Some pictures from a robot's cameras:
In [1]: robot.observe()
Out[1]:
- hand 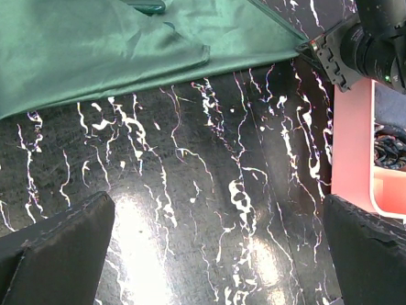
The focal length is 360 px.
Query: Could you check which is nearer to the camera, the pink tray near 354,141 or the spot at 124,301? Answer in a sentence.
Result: Between the pink tray near 354,141 and the spot at 124,301, the one closer to the camera is the spot at 124,301.
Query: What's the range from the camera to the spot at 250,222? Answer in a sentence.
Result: From where the picture was taken, the spot at 250,222 is about 44.8 centimeters away.
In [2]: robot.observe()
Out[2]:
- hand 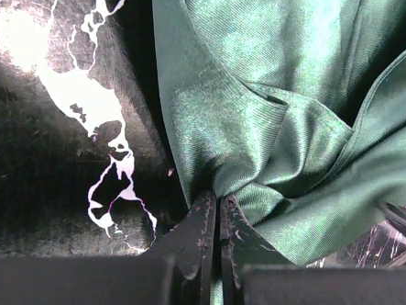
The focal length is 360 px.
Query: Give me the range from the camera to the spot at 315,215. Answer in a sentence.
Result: In camera coordinates, the spot at 315,215 has a depth of 16.8 centimeters.
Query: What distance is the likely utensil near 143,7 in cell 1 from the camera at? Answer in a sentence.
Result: The likely utensil near 143,7 in cell 1 sits 42.4 centimeters from the camera.
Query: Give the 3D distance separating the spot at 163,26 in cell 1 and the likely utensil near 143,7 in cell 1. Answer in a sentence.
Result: In the real scene, the spot at 163,26 in cell 1 and the likely utensil near 143,7 in cell 1 are separated by 3.1 centimeters, point to point.
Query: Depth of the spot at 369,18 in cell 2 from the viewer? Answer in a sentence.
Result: The range from the camera to the spot at 369,18 in cell 2 is 18.4 centimeters.
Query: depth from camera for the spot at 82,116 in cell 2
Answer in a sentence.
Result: From the lens, the spot at 82,116 in cell 2 is about 10.9 centimeters away.
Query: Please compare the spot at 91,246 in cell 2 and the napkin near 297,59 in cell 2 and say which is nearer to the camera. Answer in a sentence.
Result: In the comparison between the spot at 91,246 in cell 2 and the napkin near 297,59 in cell 2, the closer to the camera is the spot at 91,246 in cell 2.
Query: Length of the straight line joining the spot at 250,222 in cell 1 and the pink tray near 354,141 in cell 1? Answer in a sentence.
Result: The distance separating the spot at 250,222 in cell 1 and the pink tray near 354,141 in cell 1 is roughly 17.7 centimeters.
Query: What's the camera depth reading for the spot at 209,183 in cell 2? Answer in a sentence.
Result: The distance between the camera and the spot at 209,183 in cell 2 comes out to 14.3 centimeters.
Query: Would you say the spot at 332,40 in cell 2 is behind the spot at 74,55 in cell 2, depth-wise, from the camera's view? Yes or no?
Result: yes
